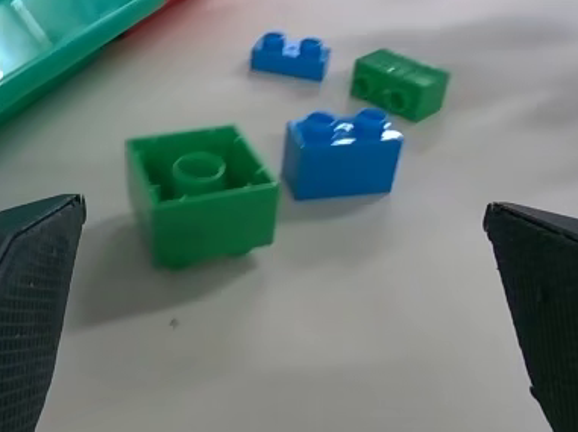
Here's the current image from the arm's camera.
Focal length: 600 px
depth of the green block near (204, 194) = 15 centimetres
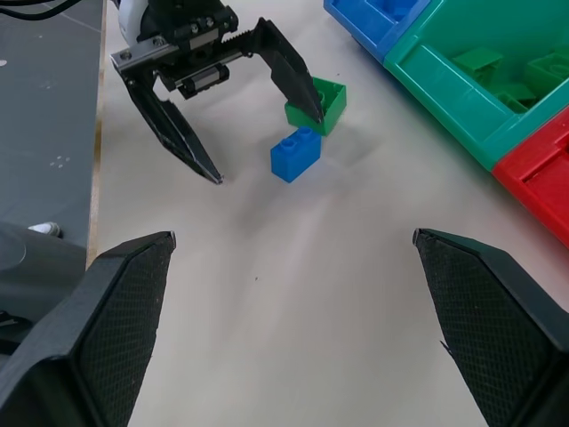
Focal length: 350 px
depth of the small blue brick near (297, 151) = 22 centimetres
